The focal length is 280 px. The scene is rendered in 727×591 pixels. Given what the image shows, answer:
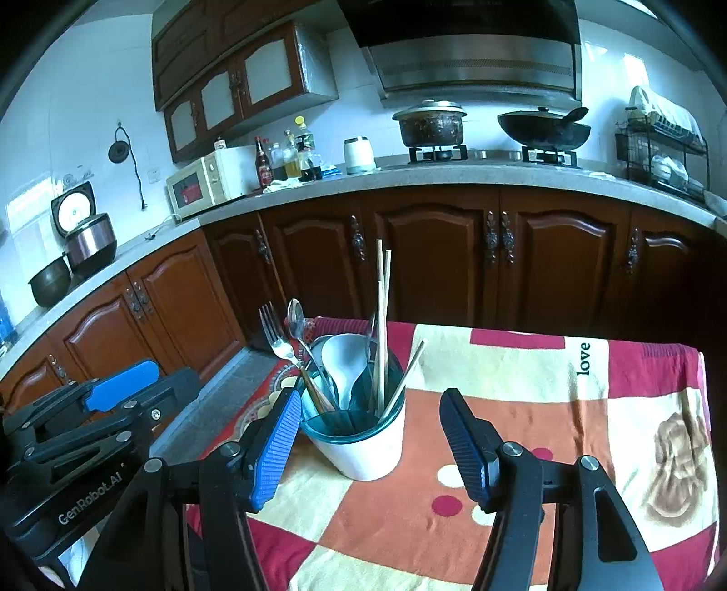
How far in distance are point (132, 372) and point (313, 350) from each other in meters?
0.197

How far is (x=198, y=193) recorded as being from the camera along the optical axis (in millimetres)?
1180

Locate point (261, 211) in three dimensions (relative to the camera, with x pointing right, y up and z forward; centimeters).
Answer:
(-38.0, 40.4, 91.3)

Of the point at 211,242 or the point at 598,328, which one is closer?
the point at 598,328

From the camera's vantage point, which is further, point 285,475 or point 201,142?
point 201,142

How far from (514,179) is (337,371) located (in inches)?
24.10

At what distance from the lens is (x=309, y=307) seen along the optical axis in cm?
109.5

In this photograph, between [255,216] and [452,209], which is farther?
[255,216]

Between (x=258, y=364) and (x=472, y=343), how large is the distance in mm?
1228

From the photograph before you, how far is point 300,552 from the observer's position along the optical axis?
23.3 cm

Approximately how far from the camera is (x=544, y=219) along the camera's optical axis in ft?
1.929

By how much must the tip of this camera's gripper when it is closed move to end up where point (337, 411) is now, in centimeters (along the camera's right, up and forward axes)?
(-3.3, -6.5, 18.0)

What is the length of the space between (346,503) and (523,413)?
26.7cm

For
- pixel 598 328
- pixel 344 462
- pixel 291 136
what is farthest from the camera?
pixel 291 136

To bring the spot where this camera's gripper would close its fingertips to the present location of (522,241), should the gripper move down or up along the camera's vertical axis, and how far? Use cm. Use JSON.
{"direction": "up", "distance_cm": 25.4}

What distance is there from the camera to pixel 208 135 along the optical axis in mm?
1075

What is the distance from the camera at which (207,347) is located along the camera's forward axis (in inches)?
47.18

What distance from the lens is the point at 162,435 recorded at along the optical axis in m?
0.955

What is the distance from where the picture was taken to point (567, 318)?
0.699 meters

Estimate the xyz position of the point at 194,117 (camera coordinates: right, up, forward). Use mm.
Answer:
(-960, 1150, 1023)

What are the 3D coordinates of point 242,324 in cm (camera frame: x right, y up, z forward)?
(-64.4, -0.8, 136.4)

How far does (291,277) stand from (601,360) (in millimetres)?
1003

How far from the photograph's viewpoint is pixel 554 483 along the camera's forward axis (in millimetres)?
60

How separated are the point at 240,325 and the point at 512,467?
4.877ft

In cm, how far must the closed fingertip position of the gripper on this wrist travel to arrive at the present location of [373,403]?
18.9

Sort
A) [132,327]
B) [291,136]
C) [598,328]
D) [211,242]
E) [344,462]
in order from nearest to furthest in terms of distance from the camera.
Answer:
[344,462] < [598,328] < [132,327] < [291,136] < [211,242]

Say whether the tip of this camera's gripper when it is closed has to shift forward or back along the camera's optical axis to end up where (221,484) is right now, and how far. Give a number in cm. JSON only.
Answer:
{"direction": "back", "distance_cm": 6.8}
